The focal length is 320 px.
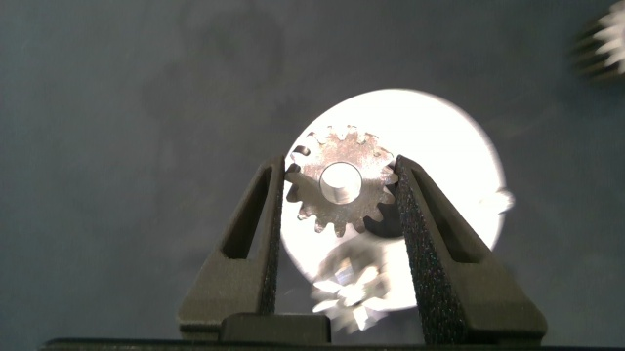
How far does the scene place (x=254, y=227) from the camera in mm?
95

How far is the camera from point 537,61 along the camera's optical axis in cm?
19.8

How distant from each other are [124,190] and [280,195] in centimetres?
16.4

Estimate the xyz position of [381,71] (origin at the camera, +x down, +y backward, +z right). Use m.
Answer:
(-0.066, -0.203, 0.044)

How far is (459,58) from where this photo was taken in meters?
0.200

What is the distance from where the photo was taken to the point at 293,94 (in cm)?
20.6

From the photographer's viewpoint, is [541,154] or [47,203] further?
[47,203]

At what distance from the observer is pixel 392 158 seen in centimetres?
11.4

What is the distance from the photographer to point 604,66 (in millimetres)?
190

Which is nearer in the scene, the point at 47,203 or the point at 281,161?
the point at 281,161

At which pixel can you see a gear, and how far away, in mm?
(340,185), 117 mm

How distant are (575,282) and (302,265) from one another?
0.178m

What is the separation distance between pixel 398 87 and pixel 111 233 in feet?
0.716

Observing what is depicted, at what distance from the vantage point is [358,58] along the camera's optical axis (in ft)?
0.667

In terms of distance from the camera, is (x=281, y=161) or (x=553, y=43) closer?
(x=281, y=161)

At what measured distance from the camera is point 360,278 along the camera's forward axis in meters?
0.177

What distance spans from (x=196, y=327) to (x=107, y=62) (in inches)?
8.54

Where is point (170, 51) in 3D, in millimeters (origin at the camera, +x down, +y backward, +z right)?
(-83, -210, -95)
